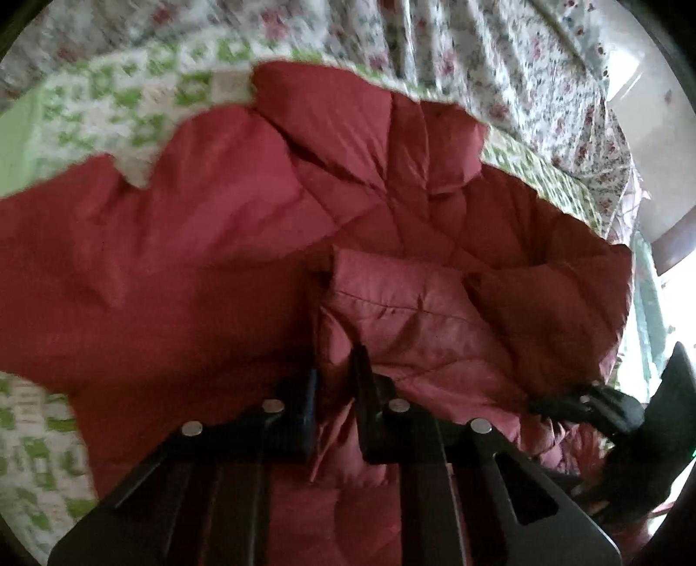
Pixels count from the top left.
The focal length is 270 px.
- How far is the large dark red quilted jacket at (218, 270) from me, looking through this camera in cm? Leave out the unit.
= 14.0
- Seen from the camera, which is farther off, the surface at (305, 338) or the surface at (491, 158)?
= surface at (491, 158)
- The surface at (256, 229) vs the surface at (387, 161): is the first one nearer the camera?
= yes
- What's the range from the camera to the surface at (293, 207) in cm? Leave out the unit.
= 17.5
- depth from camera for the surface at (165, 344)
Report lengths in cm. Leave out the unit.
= 11.1
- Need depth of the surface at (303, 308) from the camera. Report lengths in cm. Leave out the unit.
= 14.2
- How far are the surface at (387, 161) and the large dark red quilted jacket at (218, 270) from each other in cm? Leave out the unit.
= 17.1
